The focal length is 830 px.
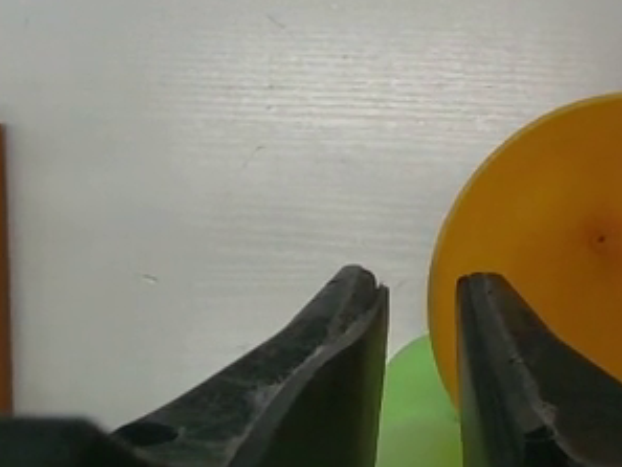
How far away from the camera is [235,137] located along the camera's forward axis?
0.352 m

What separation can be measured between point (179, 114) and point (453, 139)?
11.8cm

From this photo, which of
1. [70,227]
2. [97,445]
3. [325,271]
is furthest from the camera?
[70,227]

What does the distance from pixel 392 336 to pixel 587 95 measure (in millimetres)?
126

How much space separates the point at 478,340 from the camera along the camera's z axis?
10.6 cm

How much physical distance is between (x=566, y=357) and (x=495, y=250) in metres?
0.087

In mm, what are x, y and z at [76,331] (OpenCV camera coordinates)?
(-101, 42, 382)

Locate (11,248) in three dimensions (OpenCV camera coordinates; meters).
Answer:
(-0.131, 0.006, 0.386)

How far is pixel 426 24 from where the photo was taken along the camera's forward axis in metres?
0.325

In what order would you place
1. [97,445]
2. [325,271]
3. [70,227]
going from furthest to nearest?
1. [70,227]
2. [325,271]
3. [97,445]

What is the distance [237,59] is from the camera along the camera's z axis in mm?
349

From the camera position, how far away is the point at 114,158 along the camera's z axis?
36.9 centimetres

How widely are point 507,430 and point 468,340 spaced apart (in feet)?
0.142

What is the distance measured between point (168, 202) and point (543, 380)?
289 millimetres

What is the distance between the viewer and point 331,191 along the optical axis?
1.125ft

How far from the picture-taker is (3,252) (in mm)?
383

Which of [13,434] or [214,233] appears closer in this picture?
[13,434]

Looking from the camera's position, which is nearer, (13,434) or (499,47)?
(13,434)

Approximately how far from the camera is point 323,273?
34.7 centimetres

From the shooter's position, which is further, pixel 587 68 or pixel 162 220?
pixel 162 220

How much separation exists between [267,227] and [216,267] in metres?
0.028

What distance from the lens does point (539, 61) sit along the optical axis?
31.3cm

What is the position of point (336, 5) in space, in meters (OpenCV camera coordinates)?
(0.011, -0.094, 0.335)
